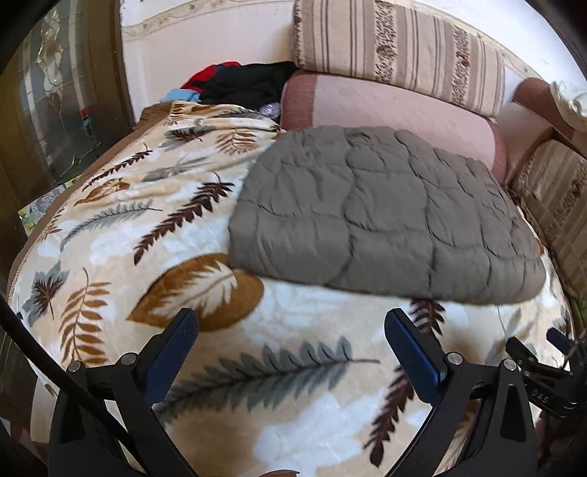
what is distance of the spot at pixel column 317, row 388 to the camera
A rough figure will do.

~189 mm

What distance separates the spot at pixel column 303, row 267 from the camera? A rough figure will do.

~237 mm

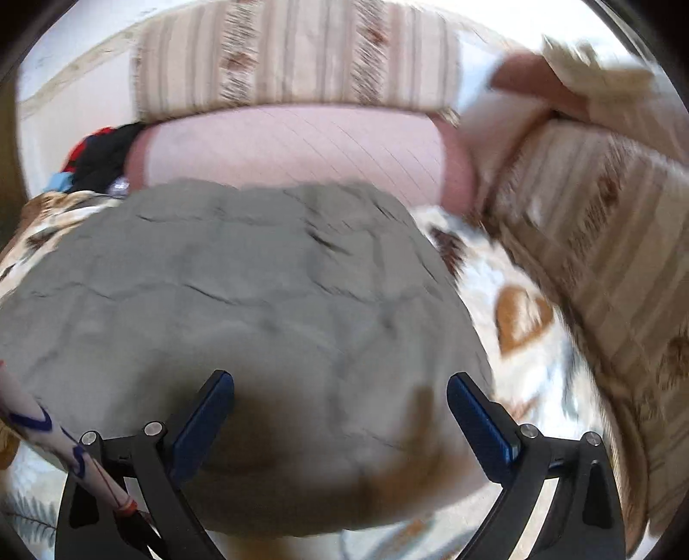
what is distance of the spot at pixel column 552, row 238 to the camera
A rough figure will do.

~361 mm

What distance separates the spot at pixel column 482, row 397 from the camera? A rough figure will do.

~84 mm

